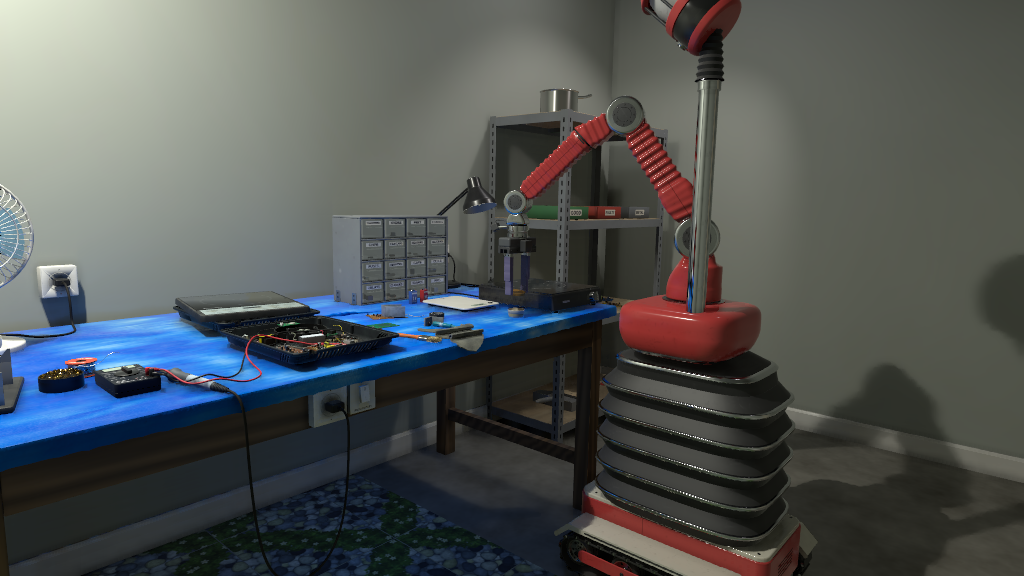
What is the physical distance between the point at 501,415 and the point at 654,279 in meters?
1.138

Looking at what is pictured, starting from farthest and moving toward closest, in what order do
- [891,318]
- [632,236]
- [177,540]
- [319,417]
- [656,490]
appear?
1. [632,236]
2. [891,318]
3. [177,540]
4. [656,490]
5. [319,417]

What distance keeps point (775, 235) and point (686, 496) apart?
6.184 feet

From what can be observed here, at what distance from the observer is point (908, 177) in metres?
2.739

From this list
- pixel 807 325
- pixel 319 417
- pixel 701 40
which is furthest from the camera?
pixel 807 325

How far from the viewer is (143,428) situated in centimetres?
102.6

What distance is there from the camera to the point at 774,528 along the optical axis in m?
1.673

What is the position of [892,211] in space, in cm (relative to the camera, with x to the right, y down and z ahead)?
(170.6, -34.3, 279.1)

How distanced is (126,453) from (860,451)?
2.924 m

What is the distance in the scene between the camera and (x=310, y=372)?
4.250 feet

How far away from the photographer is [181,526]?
2.029 m

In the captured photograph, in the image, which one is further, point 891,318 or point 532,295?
point 891,318

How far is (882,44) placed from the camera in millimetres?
2757

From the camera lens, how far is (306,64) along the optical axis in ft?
7.224

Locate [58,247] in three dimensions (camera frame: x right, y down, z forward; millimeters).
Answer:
(-1246, -111, 1710)

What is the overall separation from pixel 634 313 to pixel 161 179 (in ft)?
4.807

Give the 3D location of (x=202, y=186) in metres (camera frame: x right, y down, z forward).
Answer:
(-0.984, -0.323, 1.979)

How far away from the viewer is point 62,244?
67.56 inches

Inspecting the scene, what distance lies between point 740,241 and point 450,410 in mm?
1743

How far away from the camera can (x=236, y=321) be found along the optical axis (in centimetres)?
161.5

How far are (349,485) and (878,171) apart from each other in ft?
8.722

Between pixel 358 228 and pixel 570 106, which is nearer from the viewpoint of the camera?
pixel 358 228
